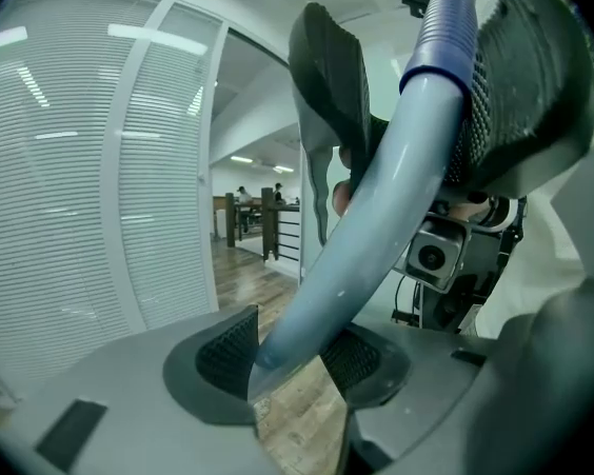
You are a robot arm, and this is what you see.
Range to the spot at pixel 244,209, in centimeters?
418.8
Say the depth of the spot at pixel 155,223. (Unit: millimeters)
638
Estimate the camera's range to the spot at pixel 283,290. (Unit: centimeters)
204.3
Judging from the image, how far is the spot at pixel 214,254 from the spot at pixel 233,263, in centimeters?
76.2
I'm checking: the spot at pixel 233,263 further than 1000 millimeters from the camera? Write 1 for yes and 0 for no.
1
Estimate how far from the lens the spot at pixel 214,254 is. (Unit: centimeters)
320.7
